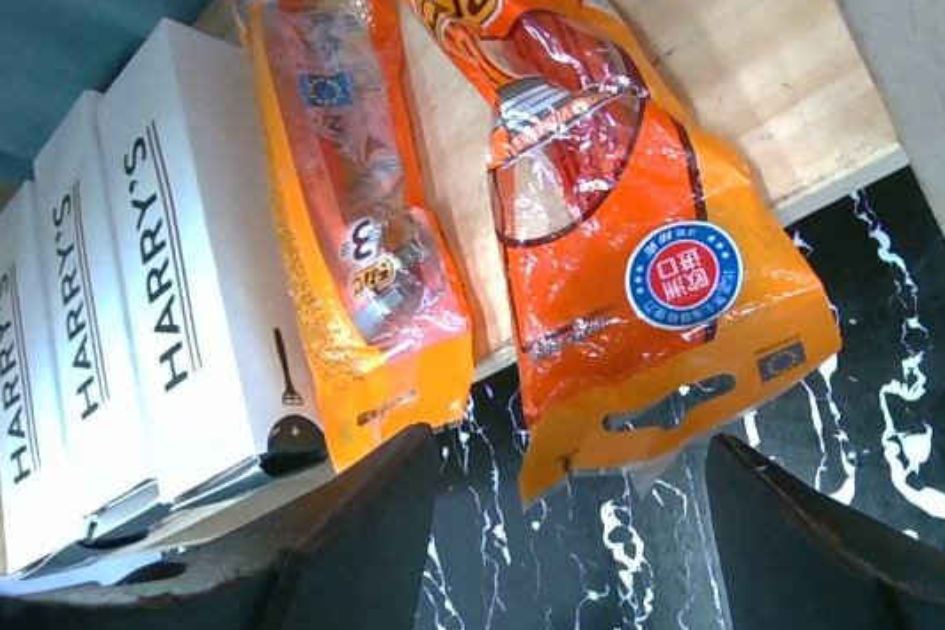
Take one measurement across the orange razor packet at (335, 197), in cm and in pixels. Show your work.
Physical size ≈ 4.7 cm
Opposite edges: (276, 212), (421, 178)
Size in pixels = √((421 - 276)² + (212 - 178)²) = 149 px
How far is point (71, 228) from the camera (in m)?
0.279
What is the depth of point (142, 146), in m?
0.249
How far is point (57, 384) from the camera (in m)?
0.280
